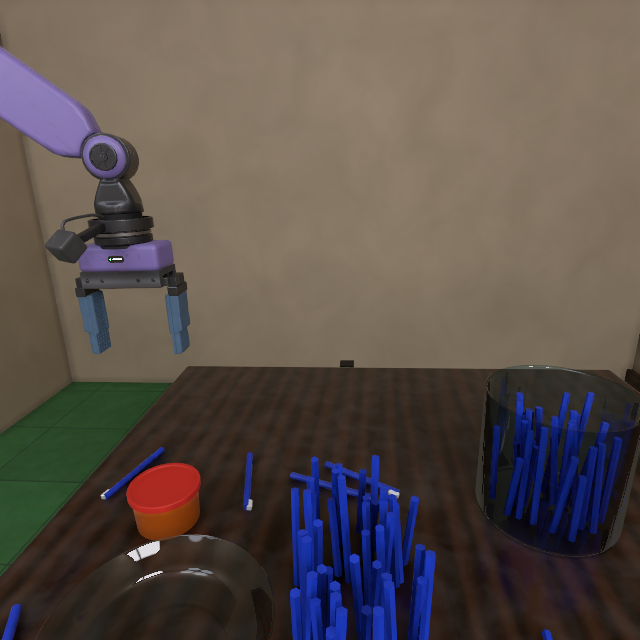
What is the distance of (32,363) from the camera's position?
2489 millimetres

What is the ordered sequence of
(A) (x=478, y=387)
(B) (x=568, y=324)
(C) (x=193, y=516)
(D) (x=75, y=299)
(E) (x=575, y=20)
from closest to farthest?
(C) (x=193, y=516) < (A) (x=478, y=387) < (E) (x=575, y=20) < (B) (x=568, y=324) < (D) (x=75, y=299)

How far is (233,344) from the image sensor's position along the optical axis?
2.682m

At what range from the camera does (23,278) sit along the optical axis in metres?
2.421

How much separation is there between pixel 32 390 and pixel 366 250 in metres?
2.004

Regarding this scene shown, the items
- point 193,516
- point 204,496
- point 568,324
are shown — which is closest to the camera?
point 193,516

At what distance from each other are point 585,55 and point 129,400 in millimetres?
2931

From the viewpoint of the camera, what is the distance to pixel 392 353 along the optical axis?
2623mm

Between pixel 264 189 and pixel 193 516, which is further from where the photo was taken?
pixel 264 189

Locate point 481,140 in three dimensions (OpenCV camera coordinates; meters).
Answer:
(0.808, -0.898, 2.244)

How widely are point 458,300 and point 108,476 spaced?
212.3 centimetres

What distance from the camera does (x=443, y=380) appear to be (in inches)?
40.90

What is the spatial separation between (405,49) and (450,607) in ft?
7.631

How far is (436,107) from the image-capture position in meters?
2.214

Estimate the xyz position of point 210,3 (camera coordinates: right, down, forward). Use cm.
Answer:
(-52.5, -151.9, 215.3)

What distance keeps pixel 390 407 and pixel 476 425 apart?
169mm

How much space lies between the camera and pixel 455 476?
707 mm

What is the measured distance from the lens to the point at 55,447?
2.136 meters

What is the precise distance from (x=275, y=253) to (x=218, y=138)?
660mm

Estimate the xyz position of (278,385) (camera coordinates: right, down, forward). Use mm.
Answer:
(-96, 151, 1034)

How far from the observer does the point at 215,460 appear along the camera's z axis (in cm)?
76.3

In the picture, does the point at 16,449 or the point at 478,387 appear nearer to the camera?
the point at 478,387

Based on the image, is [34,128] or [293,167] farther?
[293,167]
